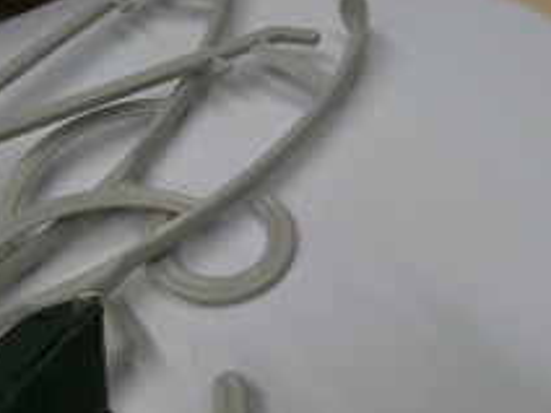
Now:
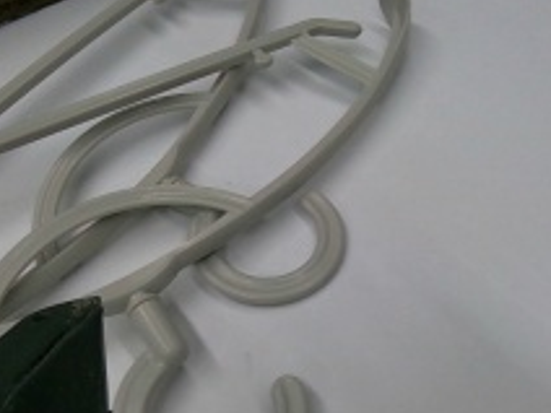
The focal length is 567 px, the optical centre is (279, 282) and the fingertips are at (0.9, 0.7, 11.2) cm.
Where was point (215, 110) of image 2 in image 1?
[175, 115]
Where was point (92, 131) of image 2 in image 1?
[52, 135]
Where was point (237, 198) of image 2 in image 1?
[191, 201]
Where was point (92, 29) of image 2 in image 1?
[58, 37]
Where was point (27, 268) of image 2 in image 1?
out of view
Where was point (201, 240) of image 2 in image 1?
[153, 240]
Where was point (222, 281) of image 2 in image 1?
[173, 281]
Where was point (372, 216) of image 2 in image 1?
[326, 218]
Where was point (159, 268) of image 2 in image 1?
[110, 268]
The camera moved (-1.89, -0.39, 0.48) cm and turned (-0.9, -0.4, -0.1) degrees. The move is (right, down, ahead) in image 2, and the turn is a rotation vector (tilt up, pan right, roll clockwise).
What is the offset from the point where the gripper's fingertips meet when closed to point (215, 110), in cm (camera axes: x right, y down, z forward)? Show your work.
Match in image 1: (175, 115)
Lens distortion: small
With the camera's turn undone = (175, 115) rotated by (0.9, 0.4, 0.1) degrees = (179, 105)
Parallax in x = 179 - 215 = -36 px
Pixels from centre = 179 - 279 = -100 px
Depth = (focal length × move right - pixels from centre × move ahead) / parallax = (567 × (-1.89) - (-100) × 0.48) / (-36) = (-1071.63 - (-48)) / (-36) = -1023.63 / (-36) = 28.4 cm
Right of the camera = (x - centre x) × depth / focal length = (215 - 279) × 28.4 / 567 = -3.2 cm
Down from the camera = (y - centre y) × depth / focal length = (110 - 282) × 28.4 / 567 = -8.6 cm
Offset = (right, down, depth) - fingertips = (-3.2, -8.6, 28.4) - (0.9, 0.7, 11.2) = (-4.1, -9.3, 17.2) cm
Between the fingers? no
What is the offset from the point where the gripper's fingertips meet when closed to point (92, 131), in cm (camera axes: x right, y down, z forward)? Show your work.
Match in image 1: (52, 135)
Lens distortion: small
With the camera's turn undone = (52, 135) rotated by (0.9, 0.4, 0.1) degrees = (56, 125)
Parallax in x = 56 - 92 = -36 px
Pixels from centre = 56 - 279 = -223 px
Depth = (focal length × move right - pixels from centre × move ahead) / parallax = (567 × (-1.89) - (-223) × 0.48) / (-36) = (-1071.63 - (-107.04)) / (-36) = -964.59 / (-36) = 26.8 cm
Right of the camera = (x - centre x) × depth / focal length = (92 - 279) × 26.8 / 567 = -8.8 cm
Down from the camera = (y - centre y) × depth / focal length = (131 - 282) × 26.8 / 567 = -7.1 cm
Offset = (right, down, depth) - fingertips = (-8.8, -7.1, 26.8) - (0.9, 0.7, 11.2) = (-9.7, -7.8, 15.6) cm
Between the fingers? no
